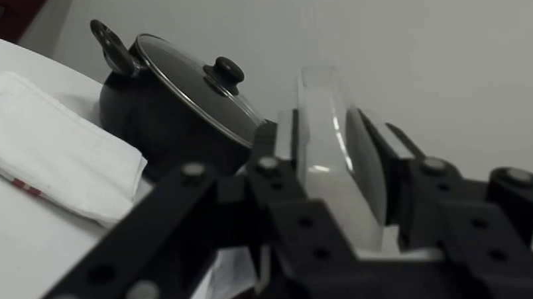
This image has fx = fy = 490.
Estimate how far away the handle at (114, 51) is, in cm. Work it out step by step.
Actual span ≈ 7.8 cm
Opposite edges: (91, 20), (132, 75)
Span in pixels = √((132 − 91)² + (75 − 20)²) = 69 px
Depth = focal length × actual span / span in pixels = 490 × 7.8 / 69 = 55.4 cm
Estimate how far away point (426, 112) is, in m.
0.85
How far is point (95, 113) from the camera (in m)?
0.61
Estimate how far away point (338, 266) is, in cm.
8.7
